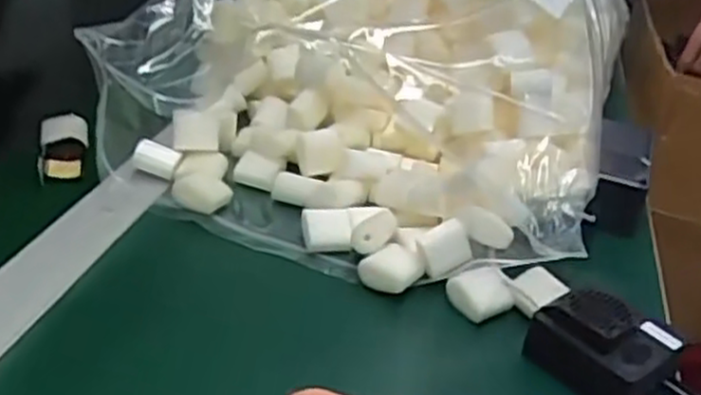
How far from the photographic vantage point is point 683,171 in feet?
2.655

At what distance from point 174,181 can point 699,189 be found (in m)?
0.561

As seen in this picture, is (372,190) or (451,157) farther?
(451,157)

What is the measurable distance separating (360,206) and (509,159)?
0.409 feet

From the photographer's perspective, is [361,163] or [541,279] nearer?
[541,279]

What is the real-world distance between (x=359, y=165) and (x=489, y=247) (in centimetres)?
15.4

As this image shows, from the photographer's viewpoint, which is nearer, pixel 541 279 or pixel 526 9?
pixel 541 279

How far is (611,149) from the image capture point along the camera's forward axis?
68.5cm

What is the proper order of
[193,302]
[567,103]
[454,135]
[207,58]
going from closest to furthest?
[193,302], [567,103], [454,135], [207,58]

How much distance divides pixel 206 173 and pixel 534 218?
260mm

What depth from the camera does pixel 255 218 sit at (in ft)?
2.001

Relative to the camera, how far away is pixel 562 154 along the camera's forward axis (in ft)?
1.964

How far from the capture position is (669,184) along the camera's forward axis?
0.818 m

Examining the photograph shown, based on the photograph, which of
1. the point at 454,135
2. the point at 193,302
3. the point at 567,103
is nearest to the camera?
the point at 193,302

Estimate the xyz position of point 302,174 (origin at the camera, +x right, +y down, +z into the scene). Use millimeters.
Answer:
(-41, -20, 643)

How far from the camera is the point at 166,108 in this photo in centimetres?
62.0

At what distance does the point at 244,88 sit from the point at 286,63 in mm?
66

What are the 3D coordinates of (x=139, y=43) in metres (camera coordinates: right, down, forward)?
(-0.169, -0.124, 0.618)

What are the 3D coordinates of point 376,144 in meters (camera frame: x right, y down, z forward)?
(0.024, -0.049, 0.711)

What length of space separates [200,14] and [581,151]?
33.5 centimetres

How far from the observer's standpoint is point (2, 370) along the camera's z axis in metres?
0.446

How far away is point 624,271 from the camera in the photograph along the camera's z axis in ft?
2.077

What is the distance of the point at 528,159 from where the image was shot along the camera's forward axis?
1.745ft
